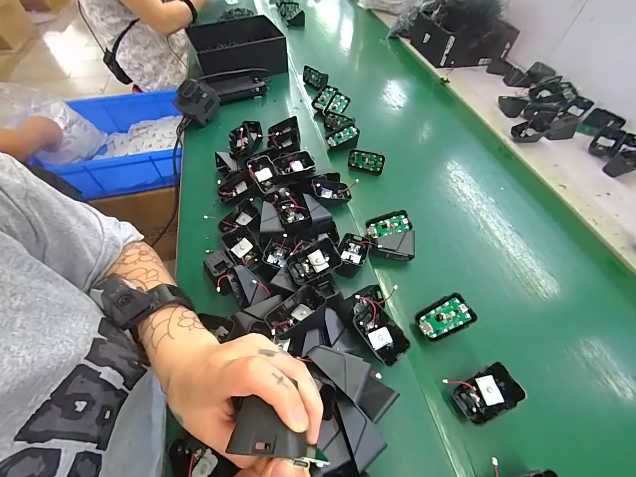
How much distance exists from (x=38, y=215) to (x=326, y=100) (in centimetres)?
60.6

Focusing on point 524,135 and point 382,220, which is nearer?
point 382,220

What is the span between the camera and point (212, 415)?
0.646 feet

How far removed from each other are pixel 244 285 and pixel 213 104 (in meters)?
0.477

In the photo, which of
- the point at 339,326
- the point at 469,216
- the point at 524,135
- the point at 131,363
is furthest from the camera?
the point at 524,135

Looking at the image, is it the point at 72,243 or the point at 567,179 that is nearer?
the point at 72,243

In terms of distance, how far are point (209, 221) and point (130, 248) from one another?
0.532ft

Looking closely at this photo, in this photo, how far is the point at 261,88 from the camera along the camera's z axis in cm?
70.6

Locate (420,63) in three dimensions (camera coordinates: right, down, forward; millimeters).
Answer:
(325, -555, 889)

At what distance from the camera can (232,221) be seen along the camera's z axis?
0.469 metres

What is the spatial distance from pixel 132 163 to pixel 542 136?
112.5 centimetres

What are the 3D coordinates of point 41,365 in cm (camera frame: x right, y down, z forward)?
(-16.8, 7.8, 17.0)

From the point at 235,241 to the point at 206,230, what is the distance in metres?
0.079

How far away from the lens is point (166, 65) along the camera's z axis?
111.0cm

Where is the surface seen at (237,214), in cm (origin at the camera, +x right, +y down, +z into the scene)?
(-13.5, -4.1, 46.9)

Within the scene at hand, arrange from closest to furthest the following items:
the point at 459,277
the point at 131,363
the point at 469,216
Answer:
the point at 131,363
the point at 459,277
the point at 469,216

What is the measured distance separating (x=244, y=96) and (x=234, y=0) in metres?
0.788

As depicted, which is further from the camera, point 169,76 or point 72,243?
point 169,76

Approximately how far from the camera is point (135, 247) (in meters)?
0.334

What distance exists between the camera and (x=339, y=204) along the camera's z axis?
1.633 feet

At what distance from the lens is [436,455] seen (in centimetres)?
30.7

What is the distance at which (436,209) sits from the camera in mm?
527

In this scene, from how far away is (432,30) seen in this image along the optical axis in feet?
2.758
